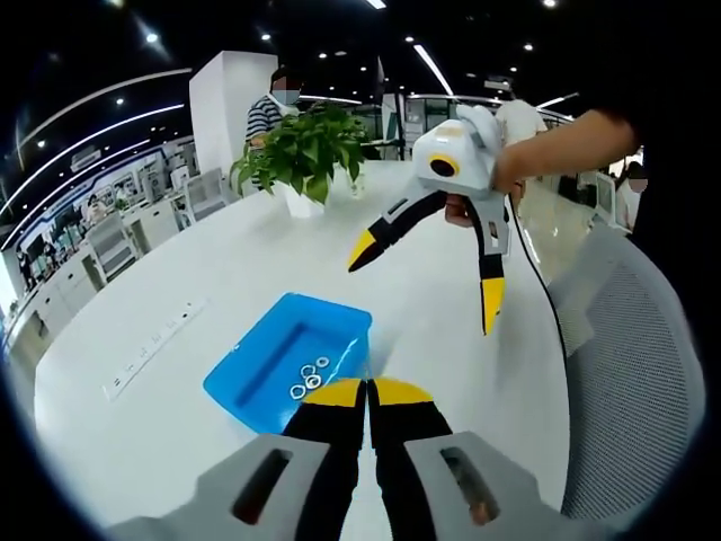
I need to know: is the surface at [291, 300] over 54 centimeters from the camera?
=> No
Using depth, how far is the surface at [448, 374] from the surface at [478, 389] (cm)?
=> 3.9 centimeters
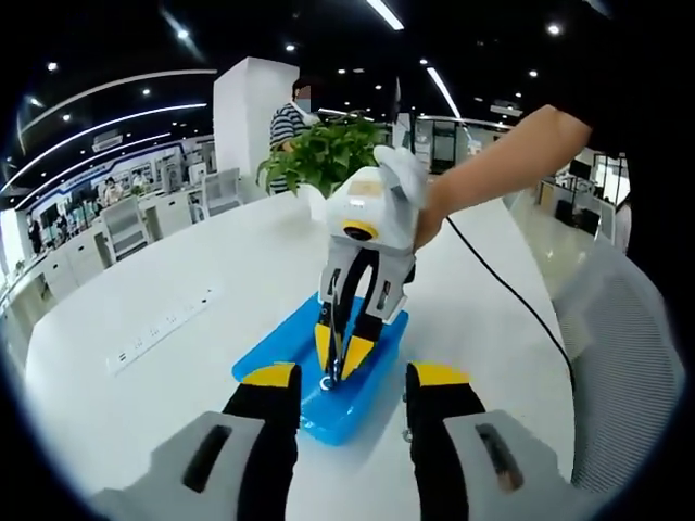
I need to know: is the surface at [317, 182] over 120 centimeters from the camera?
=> No
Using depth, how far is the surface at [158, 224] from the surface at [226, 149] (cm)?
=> 164.9 centimeters
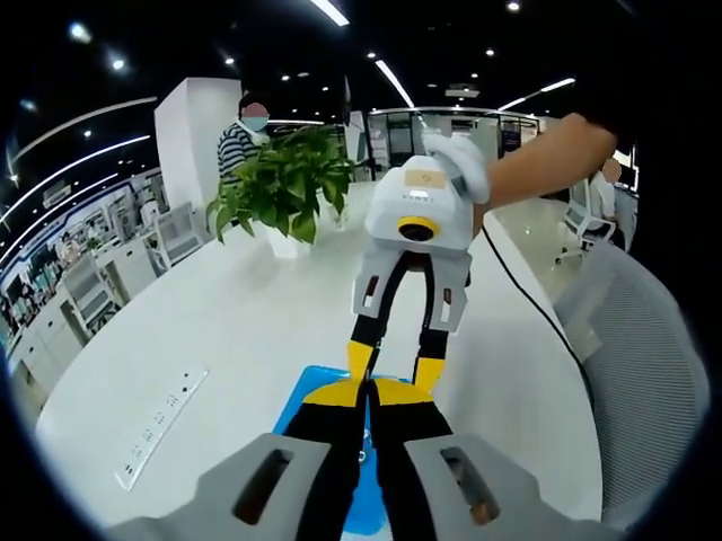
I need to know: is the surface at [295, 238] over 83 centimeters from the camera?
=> No
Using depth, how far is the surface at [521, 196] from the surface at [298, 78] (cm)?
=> 476.1 centimeters
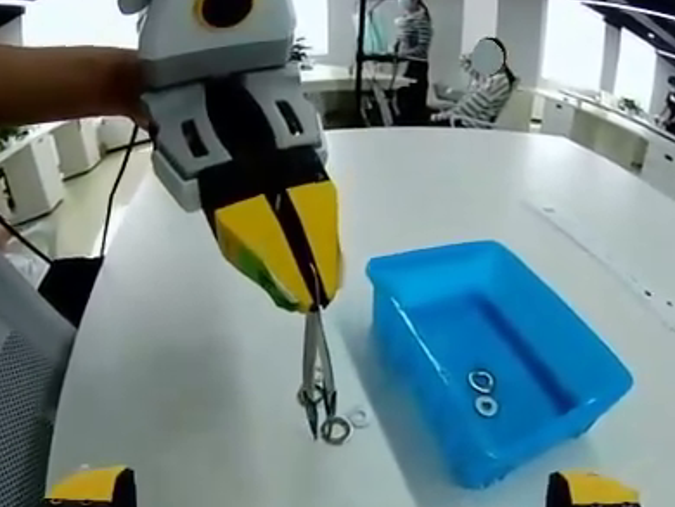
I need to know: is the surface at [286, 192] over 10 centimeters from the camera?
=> Yes
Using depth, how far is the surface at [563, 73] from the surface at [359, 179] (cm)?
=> 495.4 centimeters
